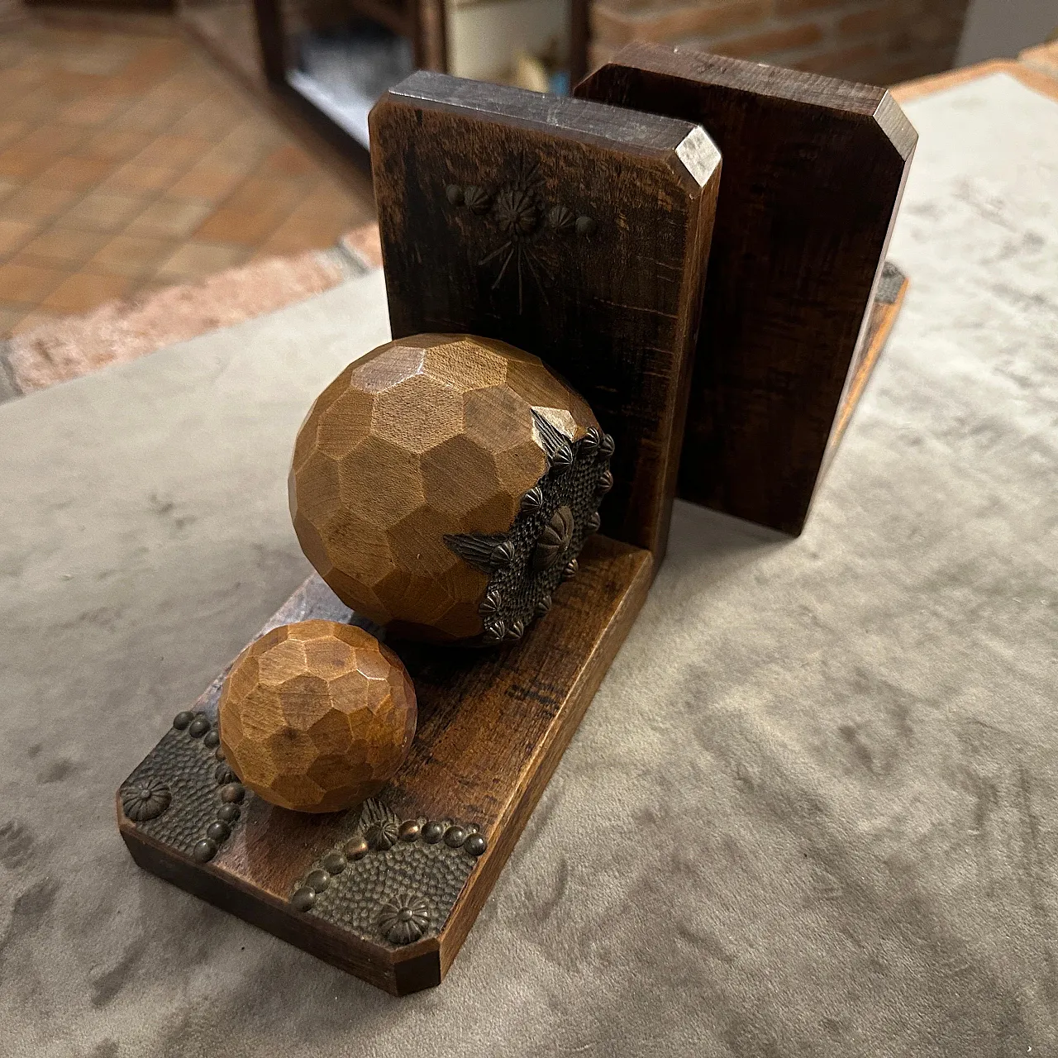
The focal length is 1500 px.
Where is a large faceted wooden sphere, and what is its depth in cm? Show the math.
Location: (439, 480)
Opposite edges: (325, 579), (559, 378)
Apparent span = √((559 - 325)² + (579 - 378)²) = 308 px
True span ≈ 8.2 cm
Depth = focal length × true span / apparent span = 1500 × 8.2 / 308 = 39.9 cm
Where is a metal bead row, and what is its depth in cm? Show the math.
Location: (383, 845)
Opposite edges: (290, 899), (476, 831)
Apparent span = √((476 - 290)² + (899 - 831)²) = 198 px
True span ≈ 5.2 cm
Depth = focal length × true span / apparent span = 1500 × 5.2 / 198 = 39.4 cm
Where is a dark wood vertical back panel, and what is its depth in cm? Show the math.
Location: (556, 254)
Opposite edges: (421, 72), (675, 483)
Apparent span = √((675 - 421)² + (483 - 72)²) = 483 px
True span ≈ 13.5 cm
Depth = focal length × true span / apparent span = 1500 × 13.5 / 483 = 41.9 cm
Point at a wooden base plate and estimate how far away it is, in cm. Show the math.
Location: (426, 807)
Opposite edges: (211, 900), (650, 574)
Apparent span = √((650 - 211)² + (900 - 574)²) = 547 px
True span ≈ 14.8 cm
Depth = focal length × true span / apparent span = 1500 × 14.8 / 547 = 40.6 cm
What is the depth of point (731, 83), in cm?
43.2
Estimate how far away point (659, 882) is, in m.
0.423
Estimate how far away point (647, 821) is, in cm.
43.7
